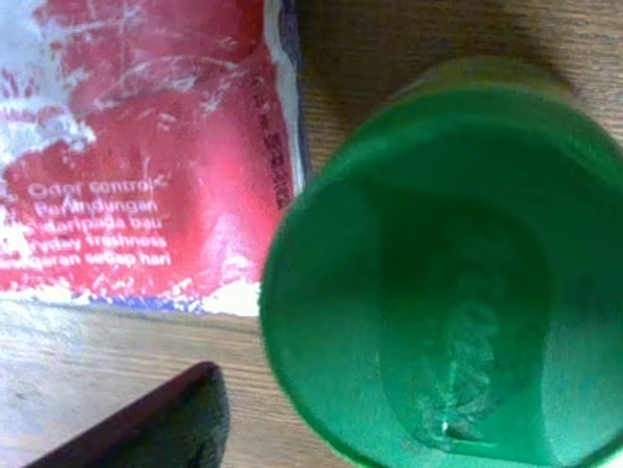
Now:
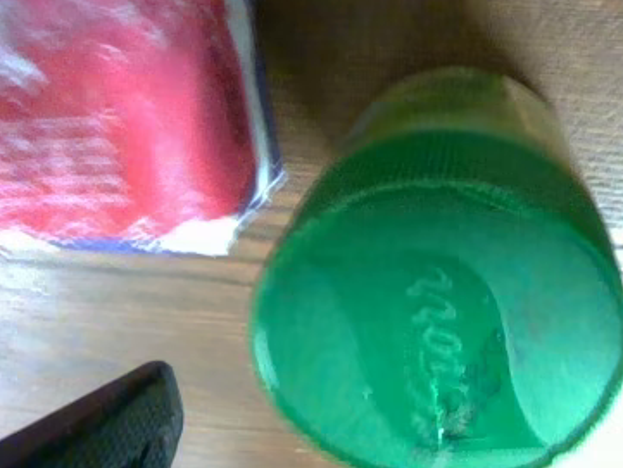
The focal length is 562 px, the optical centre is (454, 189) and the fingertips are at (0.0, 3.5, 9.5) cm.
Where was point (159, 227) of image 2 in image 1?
[201, 289]
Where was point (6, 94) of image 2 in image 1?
[67, 159]
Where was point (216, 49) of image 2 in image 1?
[267, 116]
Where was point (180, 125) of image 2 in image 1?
[228, 191]
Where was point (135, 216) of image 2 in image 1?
[178, 278]
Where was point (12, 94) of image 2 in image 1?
[74, 159]
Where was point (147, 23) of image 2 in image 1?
[205, 94]
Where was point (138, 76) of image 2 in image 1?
[193, 144]
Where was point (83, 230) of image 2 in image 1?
[126, 289]
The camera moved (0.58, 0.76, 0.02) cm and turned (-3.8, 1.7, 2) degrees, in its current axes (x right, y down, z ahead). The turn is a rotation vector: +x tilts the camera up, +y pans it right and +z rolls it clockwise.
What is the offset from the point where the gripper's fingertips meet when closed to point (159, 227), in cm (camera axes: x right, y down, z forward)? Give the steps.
In image 1: (201, 289)
Lens distortion: small
Corrected for the turn = (201, 289) rotated by (3.8, -1.7, -2) degrees = (186, 261)
Disparity in y = 261 - 227 = 34 px
Pixels from centre = 261 - 189 = 72 px
Depth = (focal length * move down - pixels from centre * move ahead) / disparity = (562 * 0.76 - 72 * 0.02) / 34 = (427.12 - 1.44) / 34 = 425.68 / 34 = 12.5 cm
Right of the camera = (x - centre x) * depth / focal length = (159 - 454) * 12.5 / 562 = -6.6 cm
Down from the camera = (y - centre y) * depth / focal length = (227 - 189) * 12.5 / 562 = 0.8 cm
From the fingertips = (right, down, depth) - fingertips = (-6.6, 0.8, 12.5) - (0.0, 3.5, 9.5) = (-6.6, -2.7, 3.0) cm
Between the fingers? no
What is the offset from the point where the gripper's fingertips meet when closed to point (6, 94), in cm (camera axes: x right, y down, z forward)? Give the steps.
In image 1: (67, 159)
Lens distortion: small
Corrected for the turn = (67, 159) rotated by (3.8, -1.7, -2) degrees = (38, 135)
Disparity in y = 135 - 94 = 41 px
Pixels from centre = 135 - 189 = -54 px
Depth = (focal length * move down - pixels from centre * move ahead) / disparity = (562 * 0.76 - (-54) * 0.02) / 41 = (427.12 - (-1.08)) / 41 = 428.2 / 41 = 10.4 cm
Right of the camera = (x - centre x) * depth / focal length = (6 - 454) * 10.4 / 562 = -8.3 cm
Down from the camera = (y - centre y) * depth / focal length = (94 - 189) * 10.4 / 562 = -1.8 cm
From the fingertips = (right, down, depth) - fingertips = (-8.3, -1.8, 10.4) - (0.0, 3.5, 9.5) = (-8.3, -5.3, 0.9) cm
Between the fingers? no
